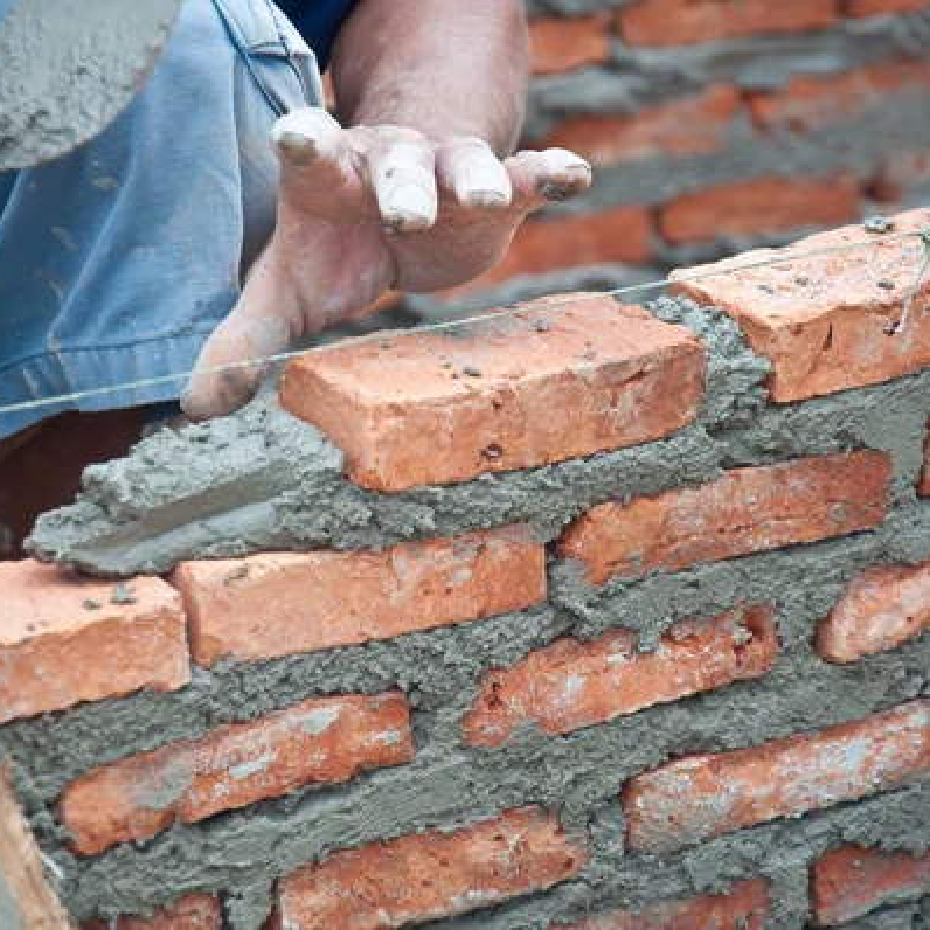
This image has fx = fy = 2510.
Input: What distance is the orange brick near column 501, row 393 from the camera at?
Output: 1123 millimeters.
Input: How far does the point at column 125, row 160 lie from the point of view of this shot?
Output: 1220 millimeters.
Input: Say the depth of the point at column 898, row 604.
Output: 1243 millimeters.
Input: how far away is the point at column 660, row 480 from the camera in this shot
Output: 1175 millimeters.
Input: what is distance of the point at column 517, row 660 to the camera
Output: 1172 millimeters.
